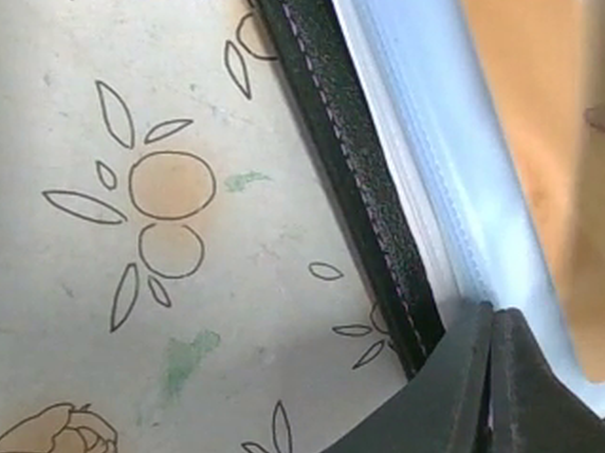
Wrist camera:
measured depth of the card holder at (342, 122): 0.138 m
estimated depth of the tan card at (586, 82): 0.146 m
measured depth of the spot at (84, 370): 0.129 m
